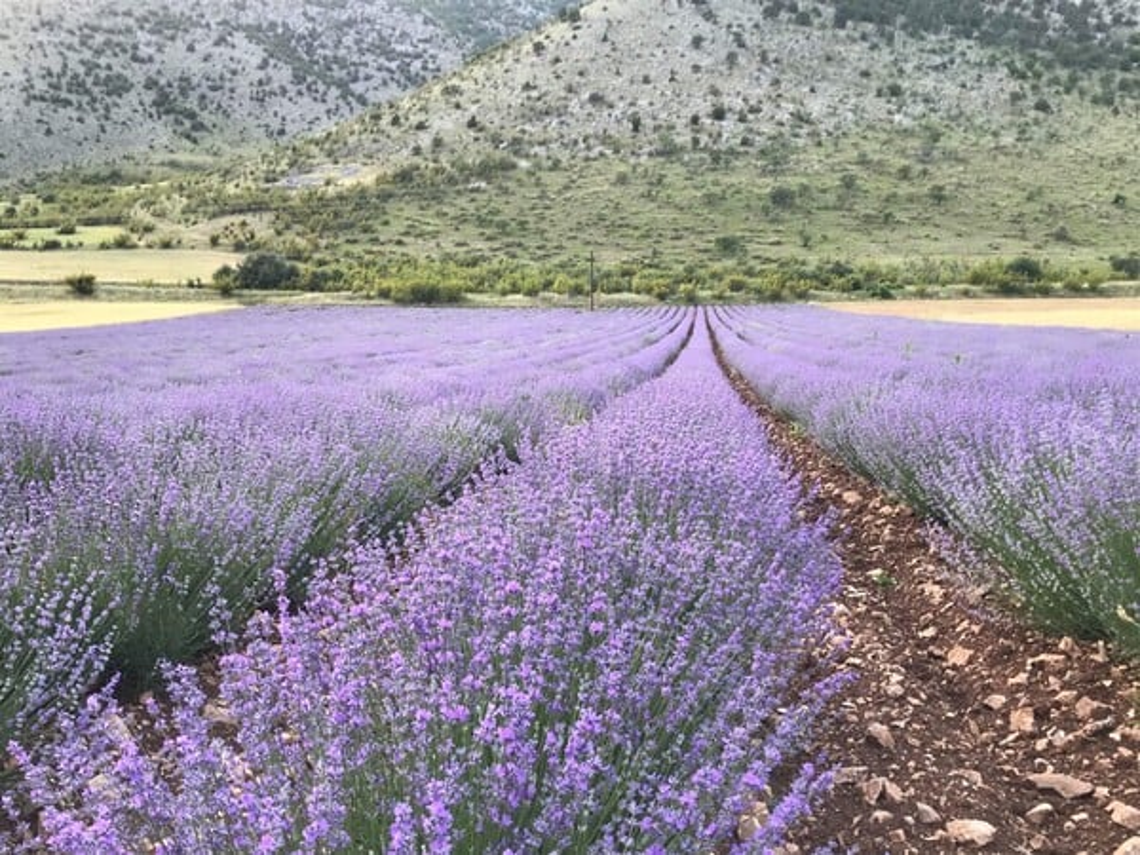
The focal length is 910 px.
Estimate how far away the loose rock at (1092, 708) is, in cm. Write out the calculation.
Edges: (1073, 709), (1107, 709)
True span ≈ 10.7 cm
Apparent span = 1107 - 1073 = 34 px
Distance from the camera = focal length * true span / apparent span = 910 * 10.7 / 34 = 286.4 cm
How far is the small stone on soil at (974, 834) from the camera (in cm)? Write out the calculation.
Edges: (945, 827), (995, 836)
True span ≈ 12.6 cm
Apparent span = sqrt((995 - 945)^2 + (836 - 827)^2) = 51 px
Distance from the camera = focal length * true span / apparent span = 910 * 12.6 / 51 = 224.8 cm
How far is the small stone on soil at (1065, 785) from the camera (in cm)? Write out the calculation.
Edges: (1030, 774), (1089, 795)
True span ≈ 17.3 cm
Apparent span = sqrt((1089 - 1030)^2 + (795 - 774)^2) = 63 px
Distance from the camera = focal length * true span / apparent span = 910 * 17.3 / 63 = 249.9 cm
